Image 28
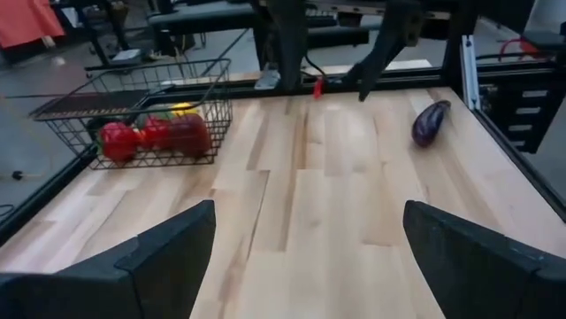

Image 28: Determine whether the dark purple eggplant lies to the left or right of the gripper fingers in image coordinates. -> right
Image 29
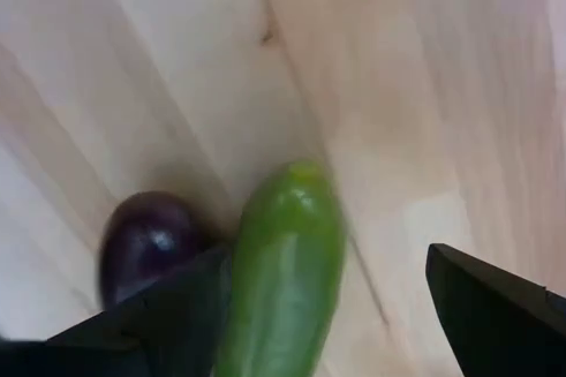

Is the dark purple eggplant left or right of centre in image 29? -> left
